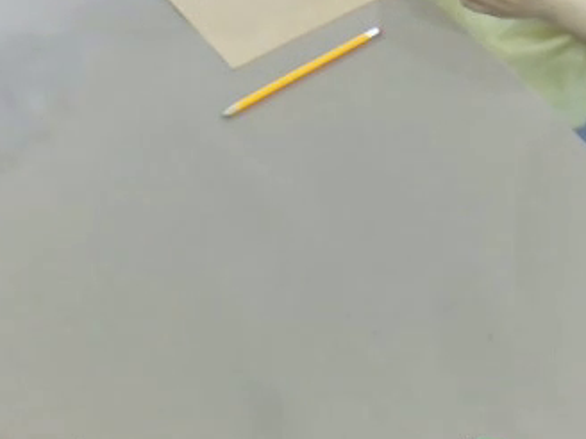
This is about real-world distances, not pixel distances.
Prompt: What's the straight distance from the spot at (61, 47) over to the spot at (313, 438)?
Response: ~45.1 cm

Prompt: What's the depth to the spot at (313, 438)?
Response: ~43.8 cm

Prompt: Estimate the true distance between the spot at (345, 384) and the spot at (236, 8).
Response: ~39.4 cm

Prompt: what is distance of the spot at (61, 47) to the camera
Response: ~61.9 cm

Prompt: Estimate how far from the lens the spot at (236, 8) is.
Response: ~64.1 cm

